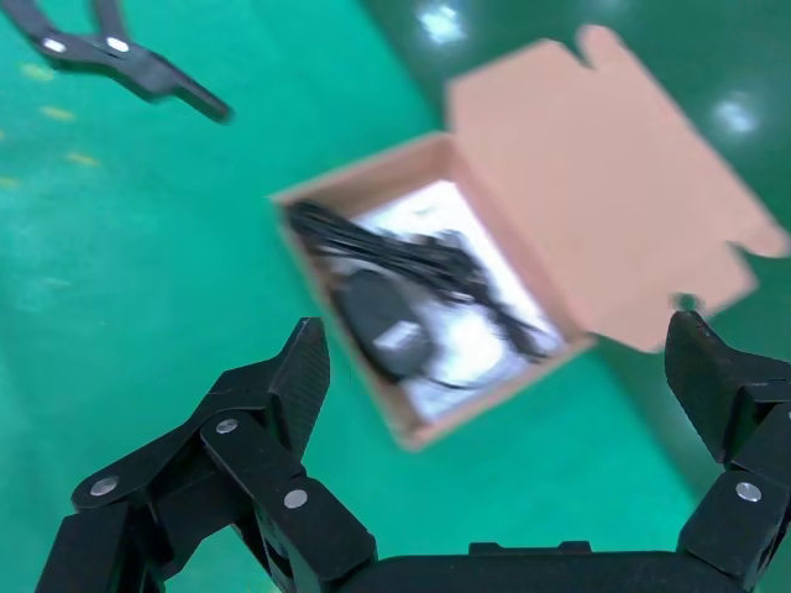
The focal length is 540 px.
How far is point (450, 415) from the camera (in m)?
0.40
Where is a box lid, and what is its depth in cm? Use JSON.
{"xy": [630, 209], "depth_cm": 50.8}
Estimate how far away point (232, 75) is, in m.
0.51
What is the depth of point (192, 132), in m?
0.47
